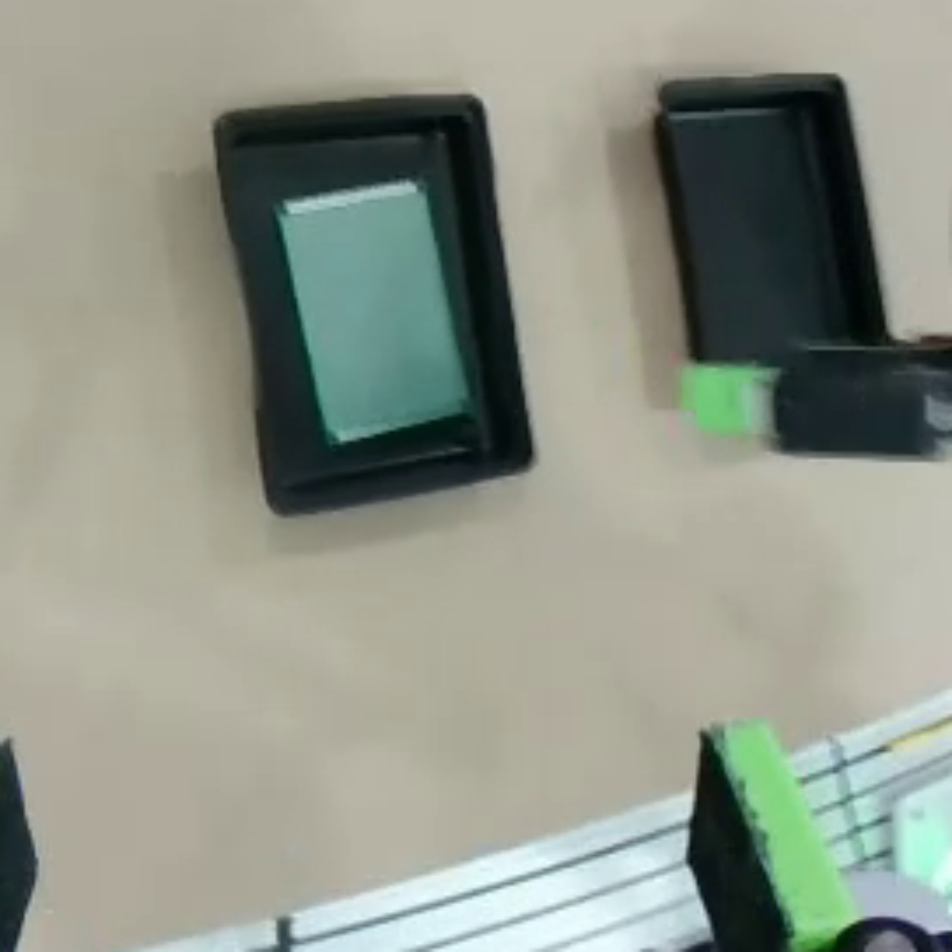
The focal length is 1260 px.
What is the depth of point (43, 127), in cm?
57.4
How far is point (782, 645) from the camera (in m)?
0.704
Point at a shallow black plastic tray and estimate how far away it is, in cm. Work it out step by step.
Location: (316, 145)
Edge pixels: (346, 103), (401, 495)
Apparent span = √((401 − 346)² + (495 − 103)²) = 396 px
Real span ≈ 18.9 cm
Distance = focal length × real span / apparent span = 1260 × 18.9 / 396 = 60.1 cm
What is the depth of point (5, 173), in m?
0.567
